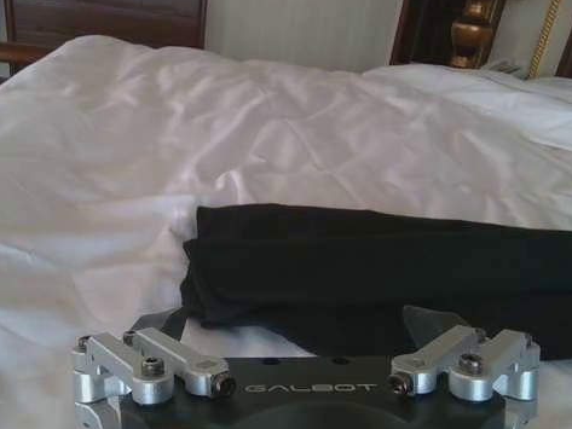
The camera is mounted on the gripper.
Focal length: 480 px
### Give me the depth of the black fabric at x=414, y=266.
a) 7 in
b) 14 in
b) 14 in

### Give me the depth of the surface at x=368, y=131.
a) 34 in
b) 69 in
a) 34 in

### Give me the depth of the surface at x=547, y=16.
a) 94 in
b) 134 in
a) 94 in

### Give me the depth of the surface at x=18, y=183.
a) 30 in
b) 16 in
b) 16 in

